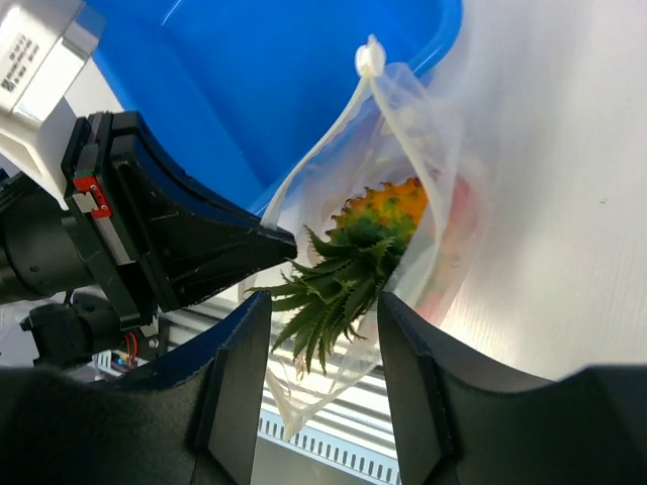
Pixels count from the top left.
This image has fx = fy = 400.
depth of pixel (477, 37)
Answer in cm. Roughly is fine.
The camera is separated from pixel (477, 37) by 40 centimeters.
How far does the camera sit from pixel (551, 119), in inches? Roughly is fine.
From where the picture was taken, pixel (551, 119) is about 15 inches away.
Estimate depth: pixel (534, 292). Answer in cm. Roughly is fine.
The distance between the lens and pixel (534, 292) is 39 centimeters.
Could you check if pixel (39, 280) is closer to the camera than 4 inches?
no
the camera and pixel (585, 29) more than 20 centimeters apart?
yes
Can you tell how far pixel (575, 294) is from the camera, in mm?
In this image, the depth of pixel (575, 294) is roughly 380 millimeters.
